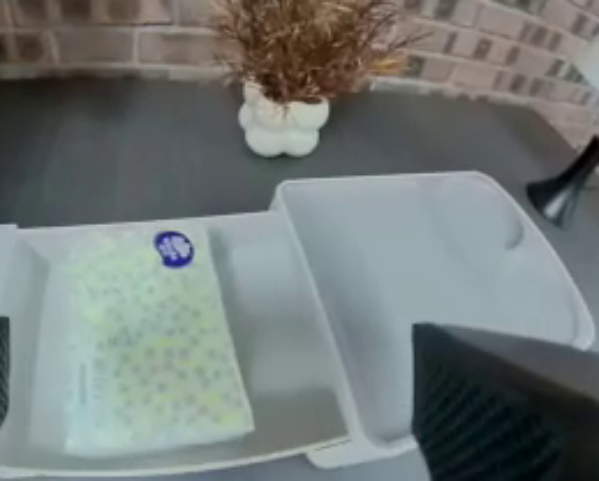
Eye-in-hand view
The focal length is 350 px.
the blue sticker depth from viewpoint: 20.7 cm
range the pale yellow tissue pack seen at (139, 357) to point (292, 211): 15.8 cm
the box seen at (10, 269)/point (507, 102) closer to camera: The box seen at (10, 269)
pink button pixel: No pink button in view
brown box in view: No
